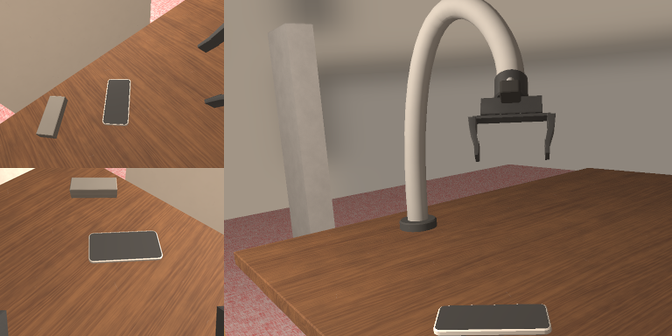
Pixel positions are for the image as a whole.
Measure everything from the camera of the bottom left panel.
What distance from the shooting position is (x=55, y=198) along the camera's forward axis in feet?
1.401

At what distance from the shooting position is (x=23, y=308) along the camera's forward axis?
280 millimetres

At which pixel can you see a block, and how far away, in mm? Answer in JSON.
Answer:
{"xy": [93, 187], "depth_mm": 410}

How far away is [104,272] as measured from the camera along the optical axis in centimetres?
31.9

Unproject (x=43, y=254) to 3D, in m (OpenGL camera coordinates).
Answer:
(-0.140, -0.005, -0.337)

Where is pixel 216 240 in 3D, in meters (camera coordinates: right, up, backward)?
(0.232, 0.026, -0.364)

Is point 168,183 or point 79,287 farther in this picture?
point 168,183

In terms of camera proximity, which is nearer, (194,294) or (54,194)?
(194,294)

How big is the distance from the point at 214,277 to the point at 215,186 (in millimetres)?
475

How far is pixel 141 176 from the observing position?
837 millimetres

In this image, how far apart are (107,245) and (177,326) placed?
0.630 feet

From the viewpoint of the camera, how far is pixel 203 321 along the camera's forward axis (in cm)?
27.5

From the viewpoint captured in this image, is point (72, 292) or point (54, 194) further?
point (54, 194)

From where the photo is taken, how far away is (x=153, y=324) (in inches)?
10.65

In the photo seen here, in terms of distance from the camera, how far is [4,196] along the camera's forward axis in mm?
427

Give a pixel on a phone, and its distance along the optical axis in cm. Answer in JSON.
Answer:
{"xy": [124, 246], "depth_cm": 34.0}

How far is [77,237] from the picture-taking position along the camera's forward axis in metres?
0.362

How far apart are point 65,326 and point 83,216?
0.799ft

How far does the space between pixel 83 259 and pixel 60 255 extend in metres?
0.049
